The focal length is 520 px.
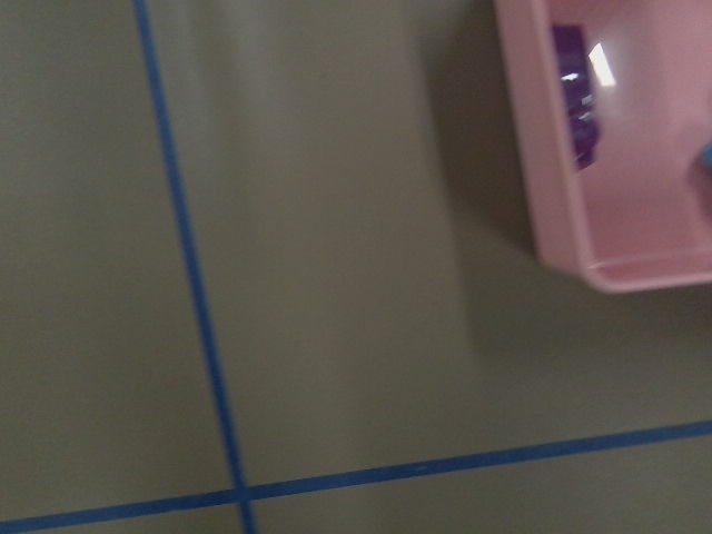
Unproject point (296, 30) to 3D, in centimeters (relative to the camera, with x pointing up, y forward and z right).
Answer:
(16.1, 34.8, -4.0)

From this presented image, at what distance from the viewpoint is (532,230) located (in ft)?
1.12

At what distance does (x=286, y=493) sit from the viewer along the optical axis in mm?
376

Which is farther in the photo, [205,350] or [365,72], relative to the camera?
[205,350]

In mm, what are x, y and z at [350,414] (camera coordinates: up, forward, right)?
(-102, 365, -4)

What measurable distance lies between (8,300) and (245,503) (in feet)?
0.77

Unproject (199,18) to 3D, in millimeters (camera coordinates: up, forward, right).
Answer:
(173, 356, -108)

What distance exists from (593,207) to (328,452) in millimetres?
248

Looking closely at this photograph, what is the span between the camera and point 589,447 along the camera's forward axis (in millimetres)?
353

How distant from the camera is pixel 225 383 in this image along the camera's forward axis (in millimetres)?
375

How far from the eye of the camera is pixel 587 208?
1.126 feet

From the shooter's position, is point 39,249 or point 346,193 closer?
point 346,193

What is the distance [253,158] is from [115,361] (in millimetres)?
182

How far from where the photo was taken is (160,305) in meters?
0.38

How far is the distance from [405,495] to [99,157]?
12.90 inches

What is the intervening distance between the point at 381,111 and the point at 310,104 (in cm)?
4.8

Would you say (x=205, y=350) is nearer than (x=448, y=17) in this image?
No

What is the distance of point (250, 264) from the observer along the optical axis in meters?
0.36

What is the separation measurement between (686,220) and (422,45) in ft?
0.68

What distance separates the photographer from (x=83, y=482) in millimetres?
394

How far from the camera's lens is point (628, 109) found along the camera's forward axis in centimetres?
33.3
